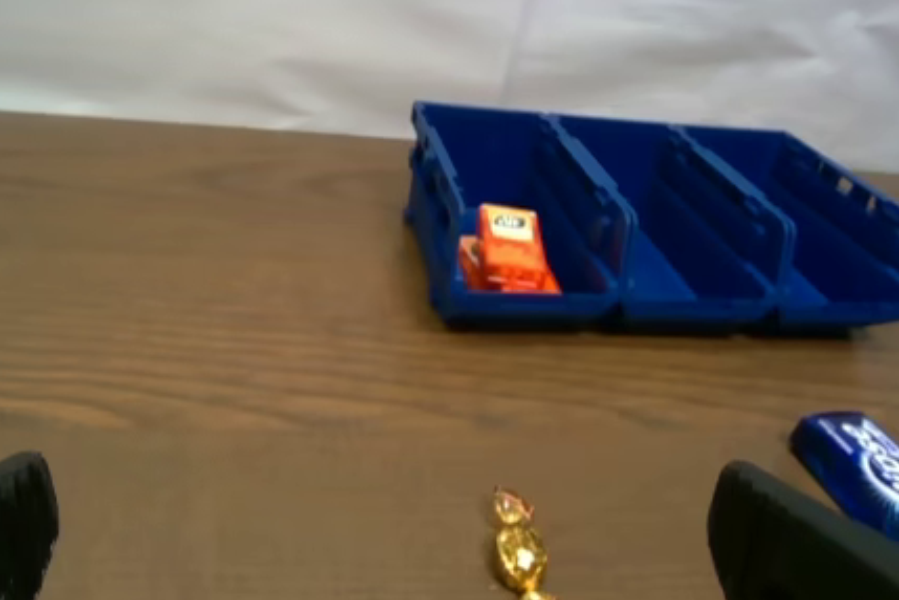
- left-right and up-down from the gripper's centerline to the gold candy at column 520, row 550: 52 mm to the right; 151 mm down
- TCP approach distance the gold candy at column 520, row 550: 119 mm
